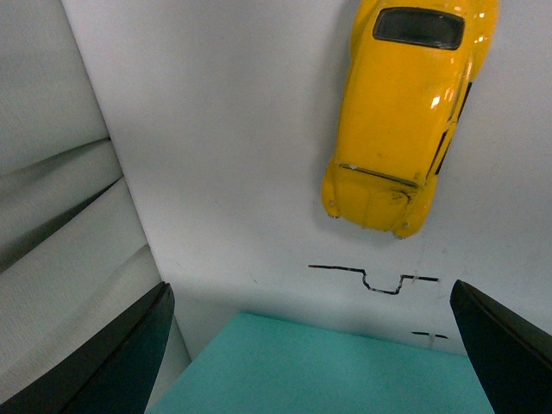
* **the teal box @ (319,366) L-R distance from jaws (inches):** 0.6 to the right
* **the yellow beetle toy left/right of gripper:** right
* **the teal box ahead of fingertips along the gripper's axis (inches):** 1.9
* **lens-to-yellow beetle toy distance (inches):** 4.3
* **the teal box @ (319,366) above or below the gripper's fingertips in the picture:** below
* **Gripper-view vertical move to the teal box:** down
